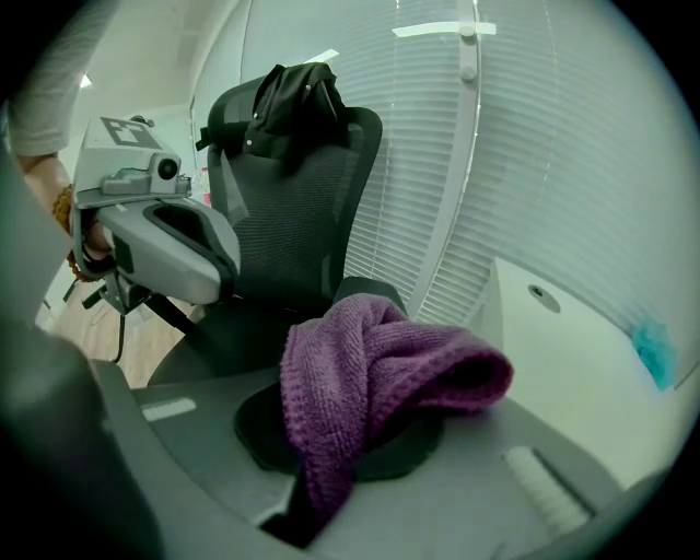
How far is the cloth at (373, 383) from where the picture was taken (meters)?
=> 0.061m
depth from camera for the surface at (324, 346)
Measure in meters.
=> 0.068m
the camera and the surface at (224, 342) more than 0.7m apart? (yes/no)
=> no
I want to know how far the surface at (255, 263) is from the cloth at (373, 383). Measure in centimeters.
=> 46.4cm
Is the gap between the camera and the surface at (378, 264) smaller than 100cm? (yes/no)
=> yes
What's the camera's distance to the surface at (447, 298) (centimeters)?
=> 40.8cm
